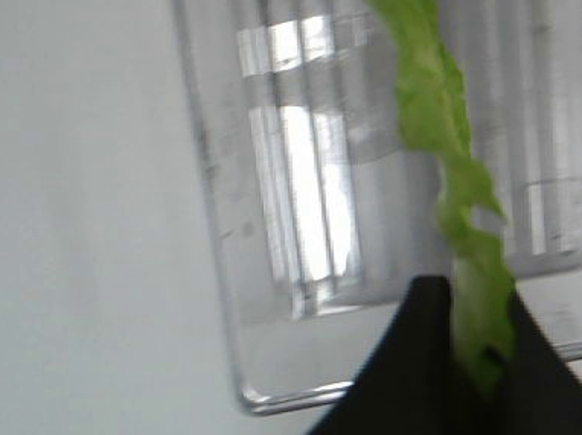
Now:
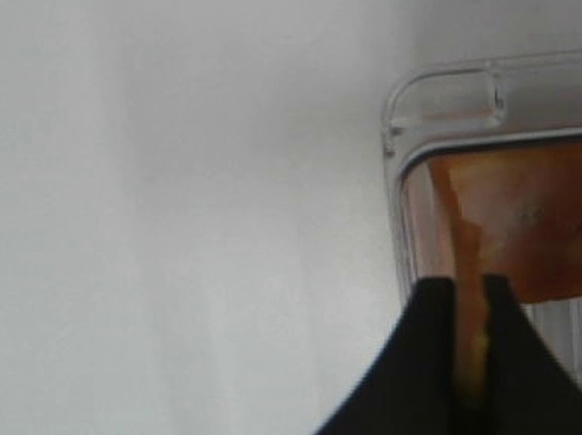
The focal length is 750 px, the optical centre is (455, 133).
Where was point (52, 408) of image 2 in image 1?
out of view
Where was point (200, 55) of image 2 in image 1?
out of view
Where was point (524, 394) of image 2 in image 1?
on the gripper
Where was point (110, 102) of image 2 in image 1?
out of view
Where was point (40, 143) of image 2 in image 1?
out of view
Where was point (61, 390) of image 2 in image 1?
out of view
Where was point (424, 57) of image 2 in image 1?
out of view
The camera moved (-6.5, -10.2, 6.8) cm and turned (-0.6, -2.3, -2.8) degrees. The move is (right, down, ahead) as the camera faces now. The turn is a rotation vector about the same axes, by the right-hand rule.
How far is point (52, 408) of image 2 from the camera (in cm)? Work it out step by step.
In image 1: out of view, so can't triangulate
Depth ≈ 18.8 cm
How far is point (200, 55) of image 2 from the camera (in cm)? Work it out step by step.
In image 1: out of view, so can't triangulate
Depth ≈ 17.2 cm
